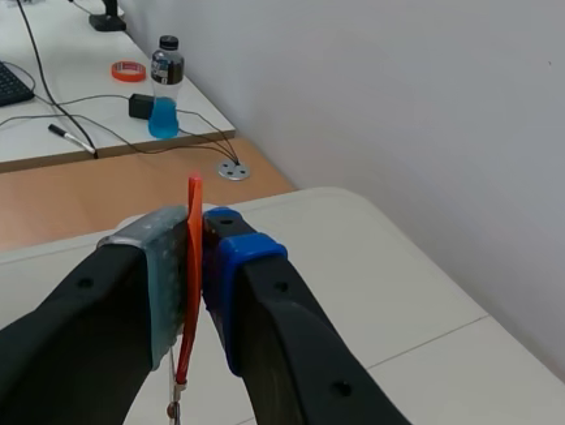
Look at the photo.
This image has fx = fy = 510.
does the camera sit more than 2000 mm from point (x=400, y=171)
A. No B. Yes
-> A. No
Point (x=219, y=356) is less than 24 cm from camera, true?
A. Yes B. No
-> B. No
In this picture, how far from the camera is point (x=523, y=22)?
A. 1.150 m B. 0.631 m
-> B. 0.631 m
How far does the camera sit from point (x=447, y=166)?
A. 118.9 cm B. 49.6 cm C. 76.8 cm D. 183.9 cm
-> C. 76.8 cm
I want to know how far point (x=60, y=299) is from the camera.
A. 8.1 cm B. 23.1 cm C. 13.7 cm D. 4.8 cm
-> A. 8.1 cm
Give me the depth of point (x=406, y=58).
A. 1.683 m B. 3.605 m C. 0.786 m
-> C. 0.786 m
